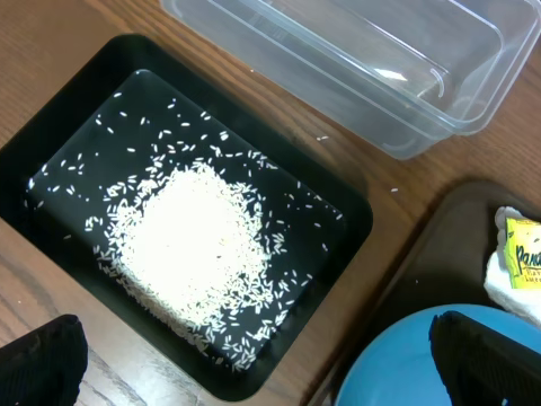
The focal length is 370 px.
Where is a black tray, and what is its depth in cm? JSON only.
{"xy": [132, 69], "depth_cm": 34.2}
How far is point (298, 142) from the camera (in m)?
0.341
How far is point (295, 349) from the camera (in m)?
0.303
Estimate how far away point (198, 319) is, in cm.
30.3
